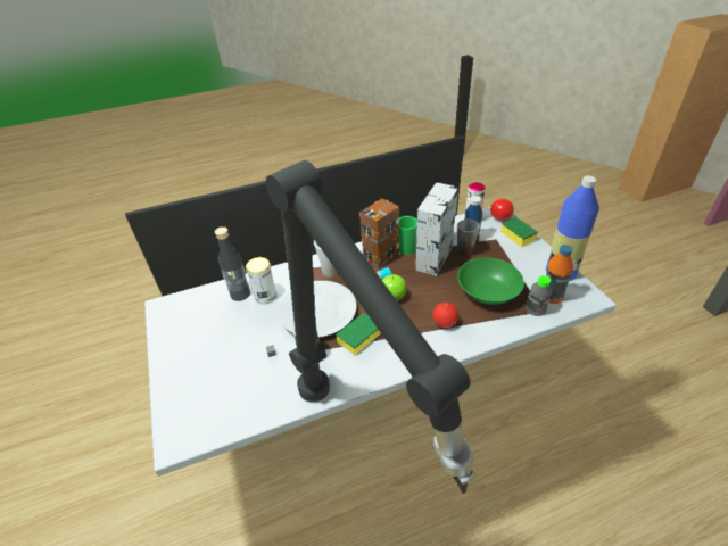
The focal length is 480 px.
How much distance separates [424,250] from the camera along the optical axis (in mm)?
1366

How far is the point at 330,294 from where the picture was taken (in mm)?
1360

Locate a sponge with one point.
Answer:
(519, 231)

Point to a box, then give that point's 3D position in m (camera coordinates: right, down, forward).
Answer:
(436,228), at (0.197, -0.123, 1.297)

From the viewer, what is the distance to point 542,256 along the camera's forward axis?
57.25 inches

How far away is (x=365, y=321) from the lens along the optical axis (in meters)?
1.243

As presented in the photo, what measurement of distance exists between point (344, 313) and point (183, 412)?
1.527 feet

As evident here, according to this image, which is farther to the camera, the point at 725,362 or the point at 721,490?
the point at 725,362

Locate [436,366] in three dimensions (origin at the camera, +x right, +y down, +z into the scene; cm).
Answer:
(9.4, 12.2, 61.6)

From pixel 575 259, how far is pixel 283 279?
2.736 feet

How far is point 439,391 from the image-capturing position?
595 millimetres

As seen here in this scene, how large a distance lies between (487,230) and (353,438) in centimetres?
106.7

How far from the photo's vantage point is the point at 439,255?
1.372 m

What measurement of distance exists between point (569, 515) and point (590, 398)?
556mm

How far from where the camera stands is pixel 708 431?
1.980 meters

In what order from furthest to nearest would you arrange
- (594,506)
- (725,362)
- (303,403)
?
(725,362) > (594,506) > (303,403)

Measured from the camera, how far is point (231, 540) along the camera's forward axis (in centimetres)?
174.8

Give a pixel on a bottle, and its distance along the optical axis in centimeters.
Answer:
[539, 297], 122.7 centimeters

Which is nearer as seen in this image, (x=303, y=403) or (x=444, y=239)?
(x=303, y=403)

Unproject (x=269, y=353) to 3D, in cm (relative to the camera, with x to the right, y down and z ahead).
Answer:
(-24.0, 20.2, 119.9)
